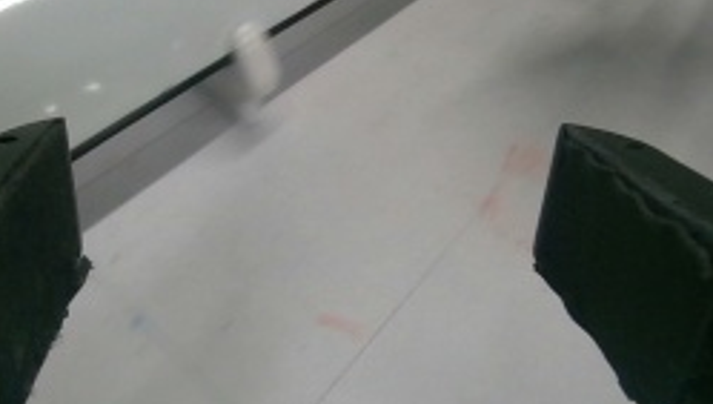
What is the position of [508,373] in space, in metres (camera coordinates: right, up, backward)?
(0.045, -0.052, -0.194)

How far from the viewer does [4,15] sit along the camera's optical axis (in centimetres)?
13.5

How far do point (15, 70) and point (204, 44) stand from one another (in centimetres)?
5.8

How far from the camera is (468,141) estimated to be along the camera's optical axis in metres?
0.246

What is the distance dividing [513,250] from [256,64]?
108mm

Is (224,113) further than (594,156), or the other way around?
(224,113)

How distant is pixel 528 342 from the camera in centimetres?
20.3

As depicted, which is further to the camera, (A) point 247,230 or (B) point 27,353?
(A) point 247,230

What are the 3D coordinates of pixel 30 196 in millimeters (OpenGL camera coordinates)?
(-44, 1, -80)

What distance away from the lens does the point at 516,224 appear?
0.757 ft

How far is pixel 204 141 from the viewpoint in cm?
20.3

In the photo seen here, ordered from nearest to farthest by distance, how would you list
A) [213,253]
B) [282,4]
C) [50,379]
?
1. [50,379]
2. [213,253]
3. [282,4]

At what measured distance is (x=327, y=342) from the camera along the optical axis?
17.9cm

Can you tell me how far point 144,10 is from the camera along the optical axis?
0.164m

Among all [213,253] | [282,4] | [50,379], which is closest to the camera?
[50,379]

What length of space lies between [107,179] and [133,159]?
0.44 inches

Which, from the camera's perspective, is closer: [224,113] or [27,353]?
[27,353]

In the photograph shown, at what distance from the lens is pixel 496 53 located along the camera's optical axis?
0.936ft

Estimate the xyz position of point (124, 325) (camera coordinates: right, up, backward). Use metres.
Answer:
(-0.062, -0.033, -0.160)

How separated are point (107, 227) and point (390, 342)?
90 millimetres

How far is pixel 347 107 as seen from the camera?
0.234m

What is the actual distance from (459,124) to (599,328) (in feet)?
0.534

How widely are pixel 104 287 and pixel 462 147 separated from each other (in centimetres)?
14.2
